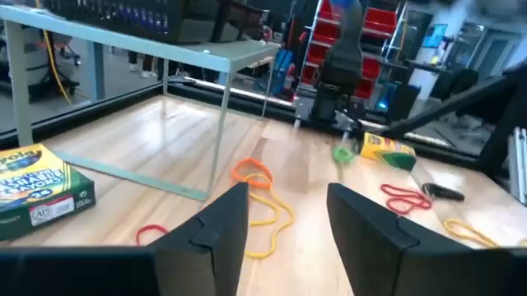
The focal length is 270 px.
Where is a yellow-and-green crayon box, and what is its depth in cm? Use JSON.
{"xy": [383, 149], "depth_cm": 49.6}
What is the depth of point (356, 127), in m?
0.572
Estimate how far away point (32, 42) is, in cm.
208.7
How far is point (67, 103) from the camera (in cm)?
231.1
